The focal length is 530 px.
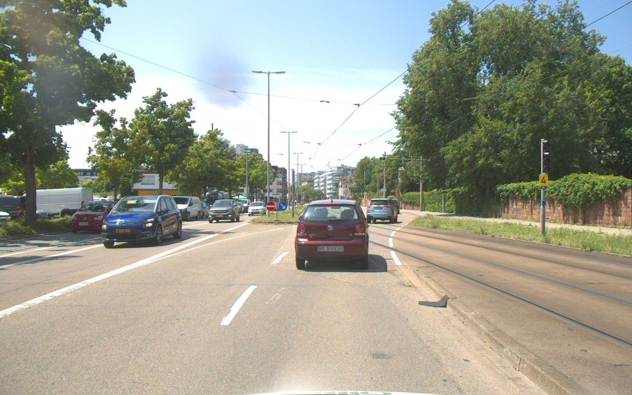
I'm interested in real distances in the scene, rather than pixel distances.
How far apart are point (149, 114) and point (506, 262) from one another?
38.4 metres

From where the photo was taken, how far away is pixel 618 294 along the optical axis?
8147 millimetres

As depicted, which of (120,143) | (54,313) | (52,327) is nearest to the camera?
(52,327)

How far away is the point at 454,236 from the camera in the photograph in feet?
71.8

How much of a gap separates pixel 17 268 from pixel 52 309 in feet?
19.3

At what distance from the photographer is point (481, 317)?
21.2 feet

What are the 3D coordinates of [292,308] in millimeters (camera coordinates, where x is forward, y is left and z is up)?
(7496, 404, -1542)

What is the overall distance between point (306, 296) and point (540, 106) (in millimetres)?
36079

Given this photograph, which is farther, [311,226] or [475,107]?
[475,107]

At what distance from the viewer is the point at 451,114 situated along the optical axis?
144 ft

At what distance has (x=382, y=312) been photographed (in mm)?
7232

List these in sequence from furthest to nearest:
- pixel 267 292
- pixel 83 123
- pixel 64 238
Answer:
pixel 83 123 → pixel 64 238 → pixel 267 292

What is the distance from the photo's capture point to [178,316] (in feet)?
22.8

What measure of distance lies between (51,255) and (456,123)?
120 feet

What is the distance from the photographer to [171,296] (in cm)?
831

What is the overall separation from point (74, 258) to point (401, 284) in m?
9.14

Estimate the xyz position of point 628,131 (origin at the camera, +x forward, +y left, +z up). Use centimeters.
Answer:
(6544, -3781, 739)

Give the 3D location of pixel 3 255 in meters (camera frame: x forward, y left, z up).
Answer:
(16.40, 9.80, -1.80)

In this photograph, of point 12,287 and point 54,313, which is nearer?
point 54,313

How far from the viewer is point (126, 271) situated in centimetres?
1118

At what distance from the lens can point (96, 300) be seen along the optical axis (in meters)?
8.09

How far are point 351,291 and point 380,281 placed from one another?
123 cm
